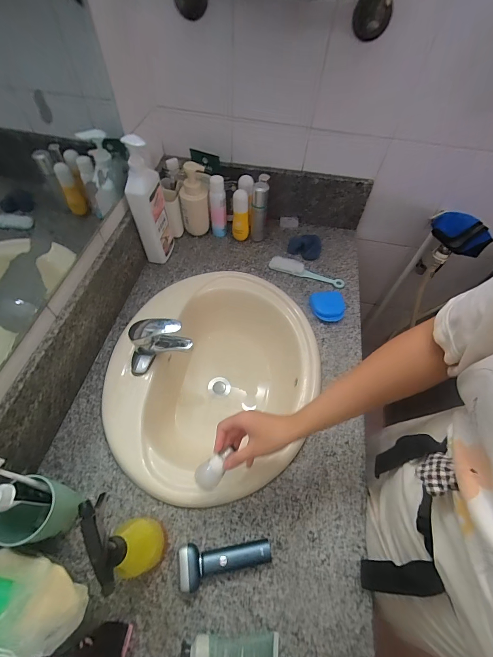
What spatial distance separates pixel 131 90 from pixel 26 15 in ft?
0.772

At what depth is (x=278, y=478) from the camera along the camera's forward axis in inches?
21.15

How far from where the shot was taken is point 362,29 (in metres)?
0.556

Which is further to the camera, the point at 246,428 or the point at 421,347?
the point at 246,428

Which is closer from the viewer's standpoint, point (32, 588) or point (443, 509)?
point (443, 509)

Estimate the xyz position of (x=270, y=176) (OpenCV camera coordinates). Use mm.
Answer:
(67, -414, 800)

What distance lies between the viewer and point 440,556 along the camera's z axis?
0.917ft

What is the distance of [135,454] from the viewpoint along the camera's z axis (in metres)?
0.544

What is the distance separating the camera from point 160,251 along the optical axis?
0.796 meters

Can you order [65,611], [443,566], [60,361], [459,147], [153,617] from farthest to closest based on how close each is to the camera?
[459,147] > [60,361] > [153,617] > [65,611] > [443,566]

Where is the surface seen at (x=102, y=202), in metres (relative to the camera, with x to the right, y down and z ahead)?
(-0.330, -0.289, 0.672)

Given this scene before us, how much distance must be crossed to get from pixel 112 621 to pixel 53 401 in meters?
0.352

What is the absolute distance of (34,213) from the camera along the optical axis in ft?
2.977

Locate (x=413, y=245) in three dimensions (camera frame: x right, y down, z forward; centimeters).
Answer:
(53.6, -26.7, 94.4)

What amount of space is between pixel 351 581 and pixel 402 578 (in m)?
0.153

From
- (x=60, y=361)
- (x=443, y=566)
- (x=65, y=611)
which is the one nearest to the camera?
(x=443, y=566)

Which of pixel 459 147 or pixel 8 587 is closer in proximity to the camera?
pixel 8 587

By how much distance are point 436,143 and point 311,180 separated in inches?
11.76

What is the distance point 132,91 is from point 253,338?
0.691 meters

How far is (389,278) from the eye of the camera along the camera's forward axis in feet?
3.439

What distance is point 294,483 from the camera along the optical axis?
20.99 inches

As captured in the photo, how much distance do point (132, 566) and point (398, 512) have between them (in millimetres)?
367

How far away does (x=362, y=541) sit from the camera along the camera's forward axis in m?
0.487
